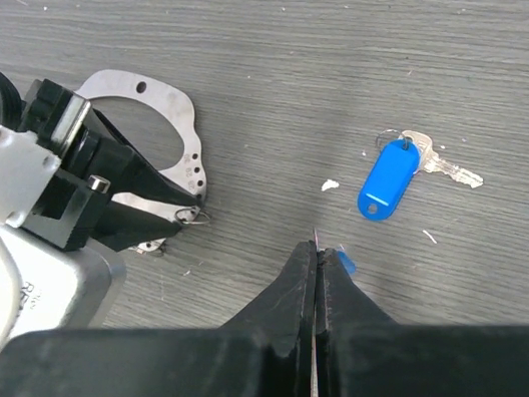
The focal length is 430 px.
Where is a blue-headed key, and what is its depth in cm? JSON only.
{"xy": [394, 169], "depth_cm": 24.1}
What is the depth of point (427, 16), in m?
0.263
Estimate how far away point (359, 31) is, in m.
0.274
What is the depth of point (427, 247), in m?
0.233
